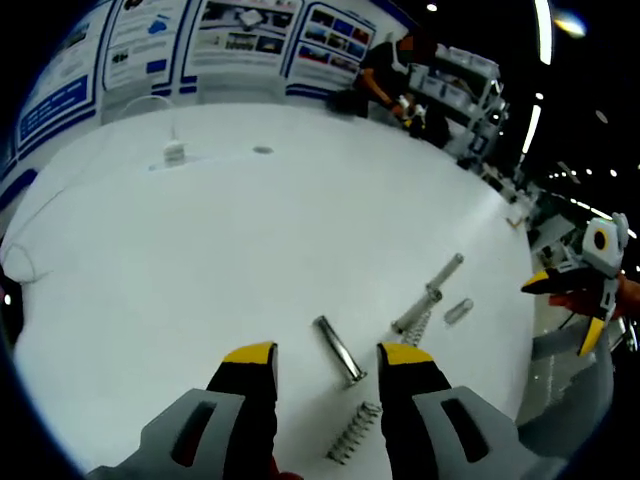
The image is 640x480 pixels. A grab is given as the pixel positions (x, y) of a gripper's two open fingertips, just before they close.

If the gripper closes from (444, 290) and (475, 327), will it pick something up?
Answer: No

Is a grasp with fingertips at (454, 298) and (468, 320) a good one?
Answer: Yes

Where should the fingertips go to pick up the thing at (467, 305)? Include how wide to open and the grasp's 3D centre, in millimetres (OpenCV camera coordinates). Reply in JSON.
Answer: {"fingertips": [[452, 297], [467, 322]], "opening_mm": 39, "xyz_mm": [166, 79, 211]}

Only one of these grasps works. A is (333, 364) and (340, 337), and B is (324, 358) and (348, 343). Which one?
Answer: B

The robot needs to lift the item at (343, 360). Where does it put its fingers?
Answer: [[320, 362], [351, 340]]

